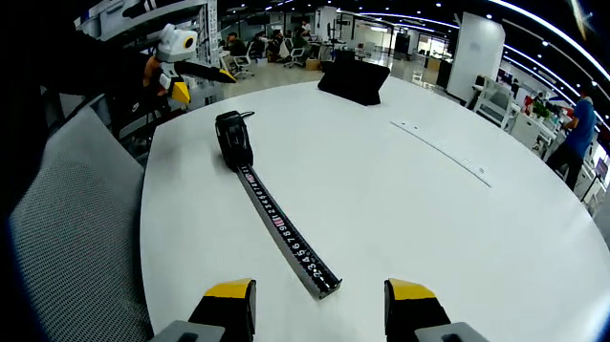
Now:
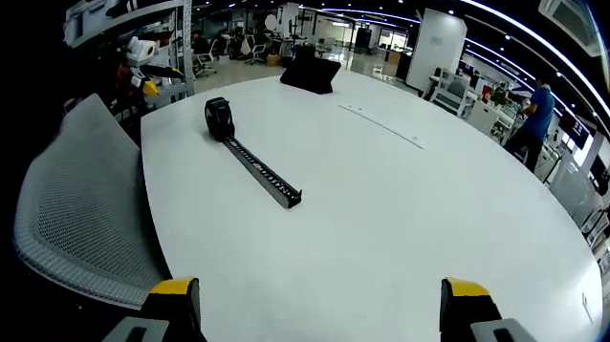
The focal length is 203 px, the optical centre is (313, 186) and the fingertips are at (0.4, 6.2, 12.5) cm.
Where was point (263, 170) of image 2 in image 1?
[272, 209]
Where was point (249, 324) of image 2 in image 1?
out of view
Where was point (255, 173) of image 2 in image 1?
[263, 213]
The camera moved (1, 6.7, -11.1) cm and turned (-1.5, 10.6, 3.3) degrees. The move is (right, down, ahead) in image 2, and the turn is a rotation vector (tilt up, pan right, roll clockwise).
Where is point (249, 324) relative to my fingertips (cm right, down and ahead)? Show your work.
Same point in image 1: out of view, so can't triangulate
Estimated depth ≈ 17.3 cm
Right of the camera ≈ -6.9 cm
Down from the camera ≈ 14.8 cm
From the fingertips = (right, down, depth) − fingertips = (-6.9, 14.8, 17.3) − (0.4, 6.2, 12.5) = (-7.3, 8.6, 4.8) cm
Between the fingers? no
